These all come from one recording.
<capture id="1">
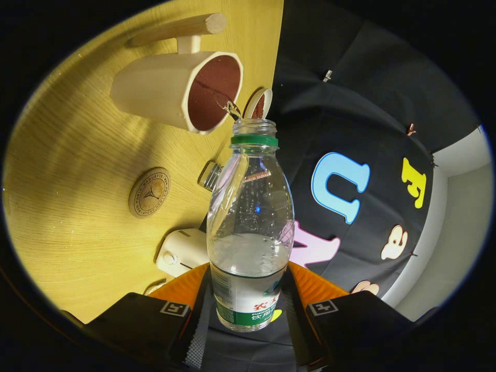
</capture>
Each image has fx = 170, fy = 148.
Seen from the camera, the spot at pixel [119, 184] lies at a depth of 16.2 centimetres.
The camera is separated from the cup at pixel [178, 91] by 7.0 centimetres.
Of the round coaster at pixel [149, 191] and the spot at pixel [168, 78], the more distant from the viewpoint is the round coaster at pixel [149, 191].
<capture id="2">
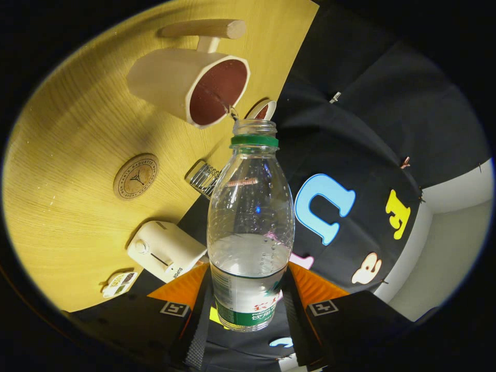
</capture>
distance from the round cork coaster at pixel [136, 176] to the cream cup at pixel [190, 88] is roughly 19.9 centimetres
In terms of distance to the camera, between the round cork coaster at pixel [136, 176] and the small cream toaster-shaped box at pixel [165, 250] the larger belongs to the small cream toaster-shaped box.
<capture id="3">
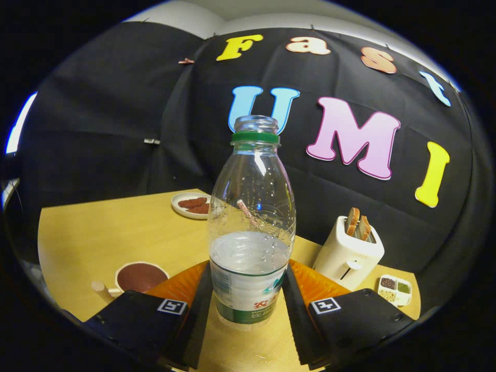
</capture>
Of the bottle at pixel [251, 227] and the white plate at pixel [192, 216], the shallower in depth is the bottle.
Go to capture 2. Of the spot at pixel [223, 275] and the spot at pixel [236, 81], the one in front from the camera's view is the spot at pixel [223, 275].
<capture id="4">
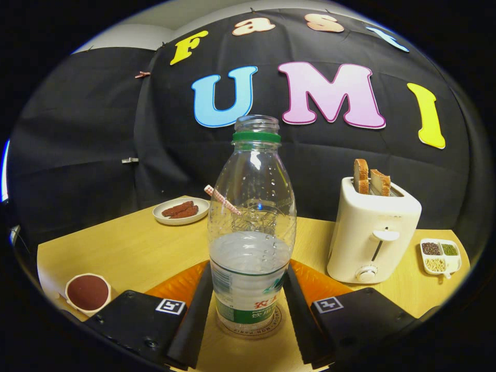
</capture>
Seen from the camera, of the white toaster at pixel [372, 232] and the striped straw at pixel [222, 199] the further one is the white toaster.
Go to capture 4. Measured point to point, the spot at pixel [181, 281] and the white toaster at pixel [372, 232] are 19.6 centimetres apart.
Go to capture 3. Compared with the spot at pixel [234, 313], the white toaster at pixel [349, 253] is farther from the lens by 13.3 centimetres.
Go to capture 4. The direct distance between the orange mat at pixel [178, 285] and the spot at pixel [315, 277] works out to 9.7 centimetres.
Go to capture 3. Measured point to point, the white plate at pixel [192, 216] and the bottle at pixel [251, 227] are 47.1 centimetres apart.
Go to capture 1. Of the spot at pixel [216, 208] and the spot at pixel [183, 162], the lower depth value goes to the spot at pixel [216, 208].
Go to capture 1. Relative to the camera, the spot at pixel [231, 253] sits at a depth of 9.4 centimetres.
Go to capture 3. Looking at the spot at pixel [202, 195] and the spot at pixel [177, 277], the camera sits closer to the spot at pixel [177, 277].
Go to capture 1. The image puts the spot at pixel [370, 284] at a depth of 60.6 centimetres.
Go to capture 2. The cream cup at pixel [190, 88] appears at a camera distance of 8.0 centimetres.
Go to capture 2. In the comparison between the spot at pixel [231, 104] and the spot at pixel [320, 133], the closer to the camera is the spot at pixel [231, 104].
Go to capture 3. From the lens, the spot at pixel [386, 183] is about 45.6 centimetres away.
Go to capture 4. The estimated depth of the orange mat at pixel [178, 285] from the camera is 8.8 centimetres.
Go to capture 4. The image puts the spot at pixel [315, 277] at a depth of 9.8 centimetres.
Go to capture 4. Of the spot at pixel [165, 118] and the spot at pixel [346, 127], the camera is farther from the spot at pixel [165, 118].
